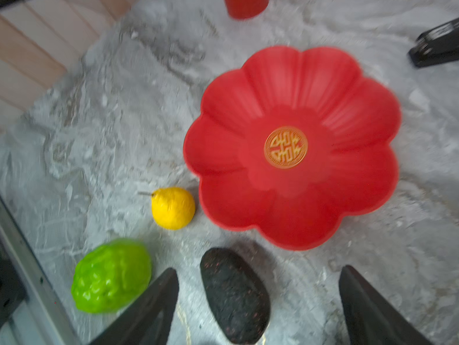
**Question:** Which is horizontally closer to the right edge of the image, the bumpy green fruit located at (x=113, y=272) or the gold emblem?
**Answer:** the gold emblem

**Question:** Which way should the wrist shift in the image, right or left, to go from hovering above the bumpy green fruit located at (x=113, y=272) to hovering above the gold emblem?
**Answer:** right

